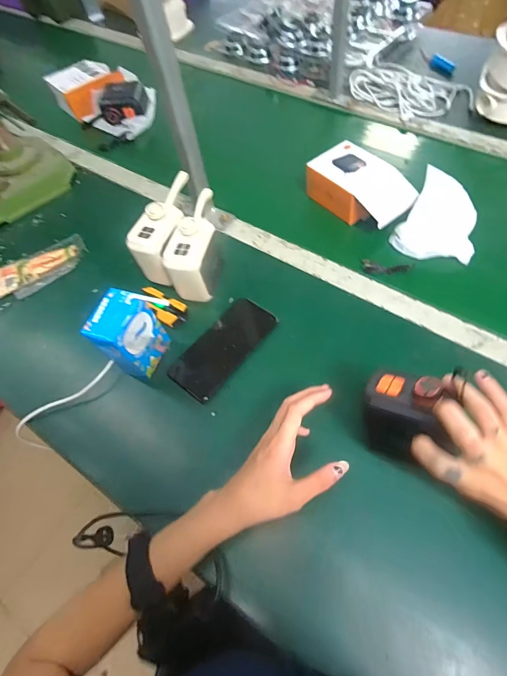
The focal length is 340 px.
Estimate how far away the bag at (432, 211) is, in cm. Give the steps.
Edge pixels: (453, 177), (410, 258)
Real size parallel to the image plane ≈ 14.4 cm
Size in pixels = √((453 − 410)² + (258 − 177)²) = 92 px
Depth = focal length × real size / size in pixels = 340 × 14.4 / 92 = 53.2 cm
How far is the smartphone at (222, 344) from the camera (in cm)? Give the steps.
Edge pixels: (260, 306), (184, 390)
Real size parallel to the image plane ≈ 15.4 cm
Size in pixels = √((260 − 184)² + (390 − 306)²) = 113 px
Depth = focal length × real size / size in pixels = 340 × 15.4 / 113 = 46.3 cm
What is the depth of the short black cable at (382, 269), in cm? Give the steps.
Edge pixels: (361, 264), (410, 269)
Real size parallel to the image plane ≈ 7.5 cm
Size in pixels = √((410 − 361)² + (269 − 264)²) = 49 px
Depth = focal length × real size / size in pixels = 340 × 7.5 / 49 = 52.0 cm
